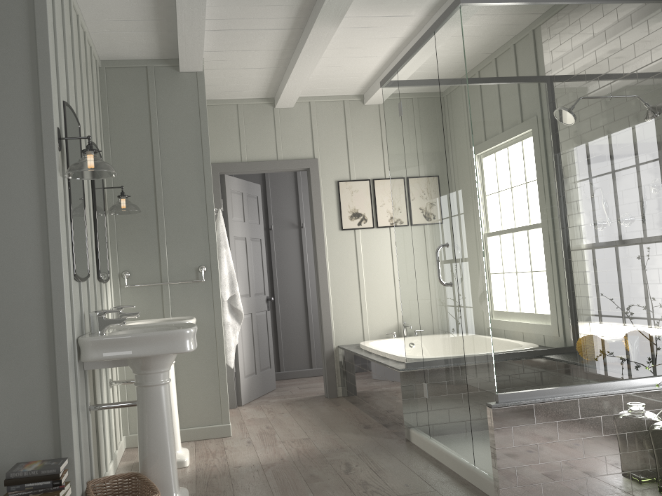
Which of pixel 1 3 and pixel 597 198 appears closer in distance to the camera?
pixel 1 3

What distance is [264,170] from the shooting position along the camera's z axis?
5634 millimetres

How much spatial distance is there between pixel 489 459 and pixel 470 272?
2.93ft

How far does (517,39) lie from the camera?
3.04 meters

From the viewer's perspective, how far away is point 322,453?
3.85 m

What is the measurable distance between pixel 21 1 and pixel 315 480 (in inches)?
109

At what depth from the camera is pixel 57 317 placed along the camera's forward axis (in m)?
2.56

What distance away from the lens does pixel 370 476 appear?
3373 millimetres

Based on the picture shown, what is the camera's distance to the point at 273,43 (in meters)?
4.41

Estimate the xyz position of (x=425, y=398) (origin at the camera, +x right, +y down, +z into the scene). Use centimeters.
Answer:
(56, 90, 378)

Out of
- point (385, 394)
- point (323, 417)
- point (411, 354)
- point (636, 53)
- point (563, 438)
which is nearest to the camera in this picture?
point (563, 438)

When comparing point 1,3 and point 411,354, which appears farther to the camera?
point 411,354

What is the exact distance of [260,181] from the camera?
22.8ft

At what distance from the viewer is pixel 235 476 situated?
11.5ft

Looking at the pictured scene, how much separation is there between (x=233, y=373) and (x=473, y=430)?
9.19 feet

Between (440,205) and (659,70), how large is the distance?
123 cm

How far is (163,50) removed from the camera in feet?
14.2

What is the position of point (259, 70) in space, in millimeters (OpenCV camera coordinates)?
(-569, -1422, 4936)

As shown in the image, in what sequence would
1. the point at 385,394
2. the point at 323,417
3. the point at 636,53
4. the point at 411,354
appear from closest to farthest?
the point at 636,53 < the point at 411,354 < the point at 385,394 < the point at 323,417

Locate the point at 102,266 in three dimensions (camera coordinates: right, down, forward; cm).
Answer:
(-140, 11, 370)

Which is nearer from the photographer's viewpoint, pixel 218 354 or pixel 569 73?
pixel 569 73

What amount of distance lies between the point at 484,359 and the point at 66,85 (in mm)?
2449

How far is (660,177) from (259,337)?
12.6 ft
